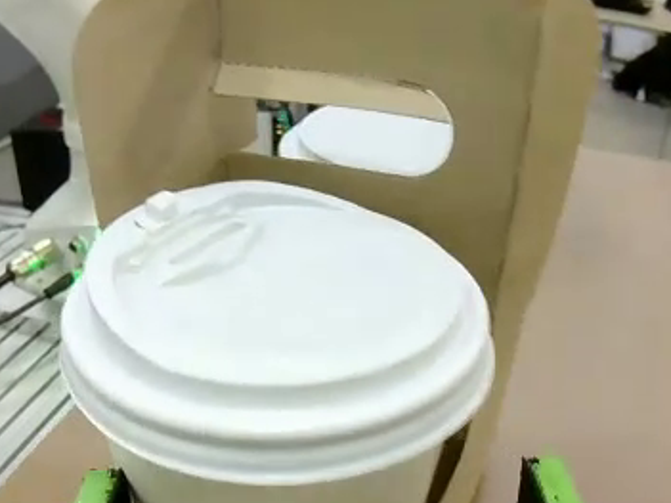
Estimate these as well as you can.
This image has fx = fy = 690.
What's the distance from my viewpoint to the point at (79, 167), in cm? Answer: The camera is 65.9 centimetres from the point at (79, 167).
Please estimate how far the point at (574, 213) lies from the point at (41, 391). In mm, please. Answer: Around 506 millimetres.
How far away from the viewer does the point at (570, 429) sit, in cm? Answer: 34.8 centimetres or so.
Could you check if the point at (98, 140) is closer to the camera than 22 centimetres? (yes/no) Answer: yes
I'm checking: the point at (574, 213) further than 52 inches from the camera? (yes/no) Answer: no
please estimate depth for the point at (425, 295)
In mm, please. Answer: 118 millimetres from the camera.
